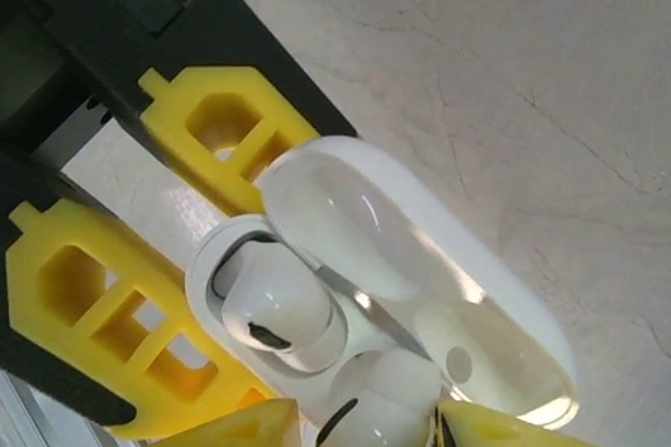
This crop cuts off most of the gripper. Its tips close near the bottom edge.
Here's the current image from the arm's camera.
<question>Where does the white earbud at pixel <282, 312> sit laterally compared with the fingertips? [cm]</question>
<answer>1.2 centimetres left</answer>
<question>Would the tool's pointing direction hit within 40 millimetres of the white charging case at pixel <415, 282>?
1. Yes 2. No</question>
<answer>1. Yes</answer>
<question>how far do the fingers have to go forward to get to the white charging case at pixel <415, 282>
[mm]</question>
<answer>8 millimetres</answer>
